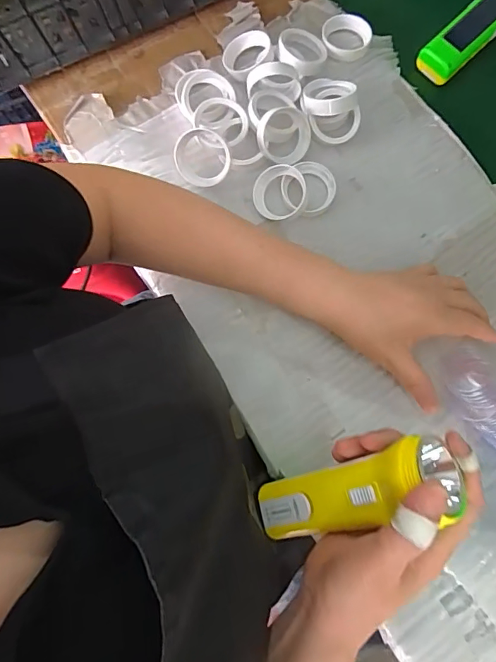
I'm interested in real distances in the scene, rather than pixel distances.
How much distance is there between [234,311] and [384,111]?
0.853 ft

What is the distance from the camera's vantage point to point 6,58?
0.425 meters

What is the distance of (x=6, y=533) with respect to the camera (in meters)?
0.183

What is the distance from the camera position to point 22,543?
0.186m

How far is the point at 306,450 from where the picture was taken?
38.0 centimetres

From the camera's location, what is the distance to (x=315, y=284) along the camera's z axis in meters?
0.331

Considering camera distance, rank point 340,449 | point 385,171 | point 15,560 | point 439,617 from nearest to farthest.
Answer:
point 15,560
point 340,449
point 439,617
point 385,171

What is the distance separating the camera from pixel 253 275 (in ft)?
1.110

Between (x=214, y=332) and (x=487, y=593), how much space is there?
314mm

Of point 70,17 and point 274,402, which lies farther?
point 70,17

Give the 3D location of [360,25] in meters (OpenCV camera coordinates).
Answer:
(0.123, -0.330, 0.418)

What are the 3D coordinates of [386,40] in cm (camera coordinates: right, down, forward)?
(15.0, -31.5, 41.8)

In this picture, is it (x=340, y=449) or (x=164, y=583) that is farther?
(x=340, y=449)

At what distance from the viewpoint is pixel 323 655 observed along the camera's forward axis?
27.5 cm

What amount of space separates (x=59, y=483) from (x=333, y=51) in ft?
1.476

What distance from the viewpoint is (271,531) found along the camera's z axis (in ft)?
1.168

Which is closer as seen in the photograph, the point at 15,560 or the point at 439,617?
the point at 15,560

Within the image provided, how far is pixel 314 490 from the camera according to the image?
32.3 centimetres

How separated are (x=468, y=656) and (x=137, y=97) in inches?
22.69

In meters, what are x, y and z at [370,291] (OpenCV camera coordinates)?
(0.098, -0.034, 0.328)

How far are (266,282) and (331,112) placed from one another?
186mm

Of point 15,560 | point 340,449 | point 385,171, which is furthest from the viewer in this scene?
point 385,171

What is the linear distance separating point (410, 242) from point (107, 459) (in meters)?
0.324
